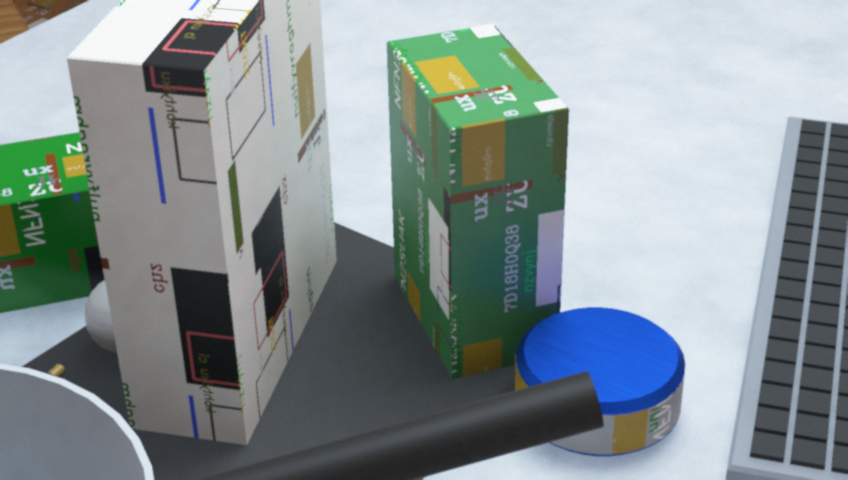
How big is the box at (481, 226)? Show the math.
True span ~ 18.3 cm
Endpoints: (475, 27), (487, 370)
Span in pixels = sqrt((487 - 475)**2 + (370 - 27)**2) = 343 px
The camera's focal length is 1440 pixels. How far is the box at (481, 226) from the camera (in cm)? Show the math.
Distance = focal length * true span / span in pixels = 1440 * 18.3 / 343 = 76.8 cm
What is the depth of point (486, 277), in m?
0.73
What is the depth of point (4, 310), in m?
0.82
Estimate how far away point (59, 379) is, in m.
0.59
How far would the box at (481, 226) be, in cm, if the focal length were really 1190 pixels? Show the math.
Distance = focal length * true span / span in pixels = 1190 * 18.3 / 343 = 63.5 cm
